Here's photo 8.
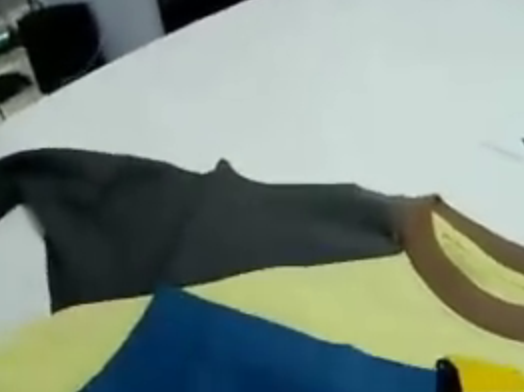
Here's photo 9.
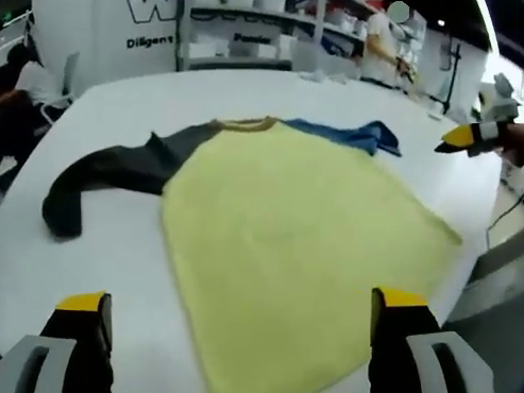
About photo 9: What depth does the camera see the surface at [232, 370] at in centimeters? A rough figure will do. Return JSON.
{"estimate_cm": 12}
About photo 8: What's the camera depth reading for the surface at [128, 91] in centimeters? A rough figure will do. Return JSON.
{"estimate_cm": 43}
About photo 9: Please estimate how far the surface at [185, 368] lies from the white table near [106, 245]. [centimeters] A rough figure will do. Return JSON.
{"estimate_cm": 14}
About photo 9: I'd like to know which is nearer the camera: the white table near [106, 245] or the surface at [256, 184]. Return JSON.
{"estimate": "white table near [106, 245]"}
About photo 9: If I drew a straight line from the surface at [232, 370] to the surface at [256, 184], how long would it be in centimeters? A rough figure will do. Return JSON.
{"estimate_cm": 21}
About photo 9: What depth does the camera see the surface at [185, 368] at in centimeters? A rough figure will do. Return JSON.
{"estimate_cm": 12}
